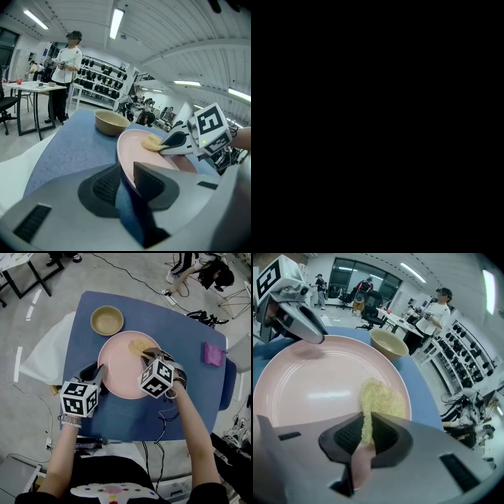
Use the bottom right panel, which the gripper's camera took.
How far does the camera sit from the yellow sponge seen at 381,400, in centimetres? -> 11.9 centimetres
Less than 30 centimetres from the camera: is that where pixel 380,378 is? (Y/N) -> Y
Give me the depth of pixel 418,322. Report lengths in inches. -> 40.2 inches
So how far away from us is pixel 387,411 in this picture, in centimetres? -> 11.3 centimetres
